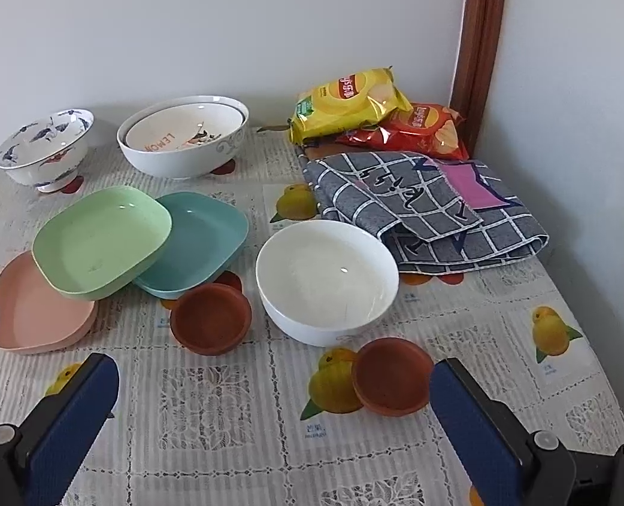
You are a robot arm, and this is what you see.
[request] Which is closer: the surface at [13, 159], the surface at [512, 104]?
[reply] The surface at [13, 159]
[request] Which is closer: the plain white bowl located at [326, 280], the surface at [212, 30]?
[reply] The plain white bowl located at [326, 280]
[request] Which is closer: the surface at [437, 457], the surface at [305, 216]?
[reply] The surface at [437, 457]
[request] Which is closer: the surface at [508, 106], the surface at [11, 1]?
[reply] The surface at [11, 1]
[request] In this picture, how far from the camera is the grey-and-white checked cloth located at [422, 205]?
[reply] Around 44 centimetres
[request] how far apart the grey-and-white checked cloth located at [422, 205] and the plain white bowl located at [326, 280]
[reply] Around 17 centimetres
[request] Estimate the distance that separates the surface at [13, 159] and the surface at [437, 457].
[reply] Around 70 centimetres
